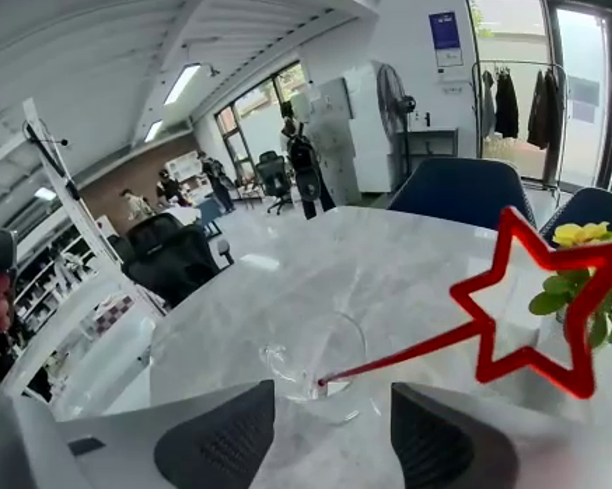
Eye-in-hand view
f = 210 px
The point at [451, 264] lies at roughly 37 centimetres from the camera.
Along the camera's viewing axis, the point at [331, 245] is 52 centimetres out.
In this image, the depth of the point at [338, 184] is roughly 369 centimetres.
Comparing the point at [248, 226] and the point at [416, 184], the smaller distance from the camera belongs to the point at [416, 184].
The direct distance between the point at [451, 264] and the point at [338, 184] works out to 352 centimetres.
